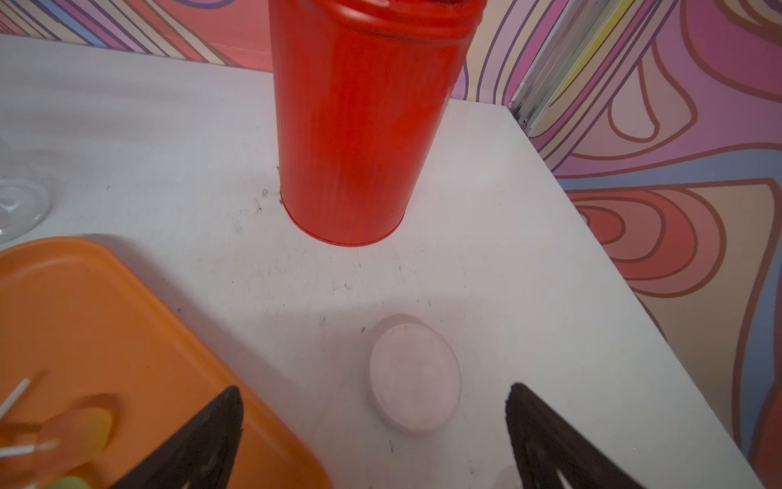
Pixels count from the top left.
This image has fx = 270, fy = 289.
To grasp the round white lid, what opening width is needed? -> 0.055 meters
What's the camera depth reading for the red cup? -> 0.133 meters
